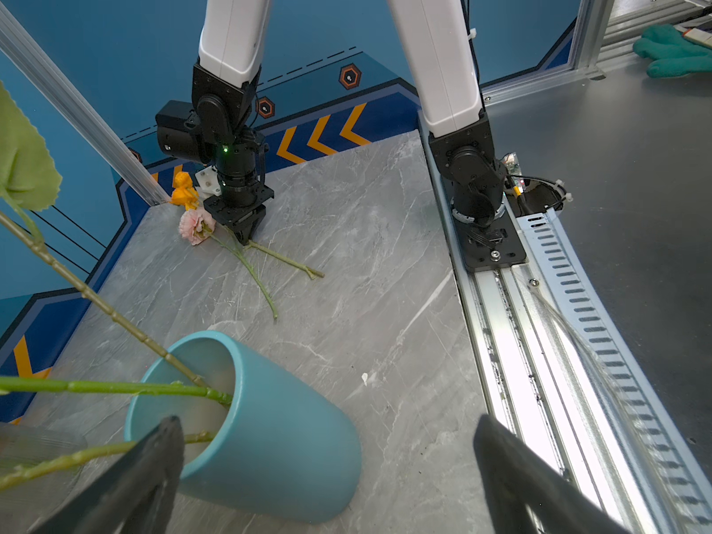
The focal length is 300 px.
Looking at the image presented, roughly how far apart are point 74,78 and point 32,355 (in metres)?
0.545

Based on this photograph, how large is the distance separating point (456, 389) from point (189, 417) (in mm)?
255

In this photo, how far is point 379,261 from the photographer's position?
45.0 centimetres

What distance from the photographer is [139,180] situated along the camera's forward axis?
0.752m

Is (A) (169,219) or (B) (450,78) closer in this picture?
(B) (450,78)

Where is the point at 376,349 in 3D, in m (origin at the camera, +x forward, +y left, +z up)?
(0.374, -0.022, -0.095)

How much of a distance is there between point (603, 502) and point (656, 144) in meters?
0.430

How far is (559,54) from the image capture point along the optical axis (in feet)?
1.956

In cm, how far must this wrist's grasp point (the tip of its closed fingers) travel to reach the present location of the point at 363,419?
26.0

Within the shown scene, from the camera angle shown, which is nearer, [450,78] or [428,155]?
[450,78]

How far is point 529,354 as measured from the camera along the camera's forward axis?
333 mm

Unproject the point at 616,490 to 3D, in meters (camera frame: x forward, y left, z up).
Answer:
(0.260, -0.204, -0.165)

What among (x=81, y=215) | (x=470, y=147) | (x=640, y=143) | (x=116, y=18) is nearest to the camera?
(x=470, y=147)

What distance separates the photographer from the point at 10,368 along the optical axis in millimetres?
474

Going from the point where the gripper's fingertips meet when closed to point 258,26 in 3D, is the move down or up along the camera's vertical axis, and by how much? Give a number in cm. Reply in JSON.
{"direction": "up", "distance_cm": 27.3}

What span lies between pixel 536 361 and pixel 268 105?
2.144ft

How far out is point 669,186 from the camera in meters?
0.401

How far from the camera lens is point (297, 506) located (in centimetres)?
21.9

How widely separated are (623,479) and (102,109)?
3.344 ft

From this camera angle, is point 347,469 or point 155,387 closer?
point 155,387

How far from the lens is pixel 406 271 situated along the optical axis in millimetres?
428

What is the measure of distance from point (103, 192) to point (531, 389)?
3.015 ft

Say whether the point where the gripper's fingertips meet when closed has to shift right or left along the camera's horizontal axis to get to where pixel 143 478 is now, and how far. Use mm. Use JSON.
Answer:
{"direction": "left", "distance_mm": 42}

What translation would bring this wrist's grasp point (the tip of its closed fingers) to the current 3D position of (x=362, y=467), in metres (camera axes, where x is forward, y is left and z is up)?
(0.212, -0.014, -0.139)

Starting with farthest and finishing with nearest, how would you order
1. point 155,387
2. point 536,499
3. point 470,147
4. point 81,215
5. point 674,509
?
point 81,215 → point 470,147 → point 674,509 → point 155,387 → point 536,499

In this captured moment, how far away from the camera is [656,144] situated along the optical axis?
0.441 metres

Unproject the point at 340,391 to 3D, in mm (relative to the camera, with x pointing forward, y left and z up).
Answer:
(355, 20, -137)
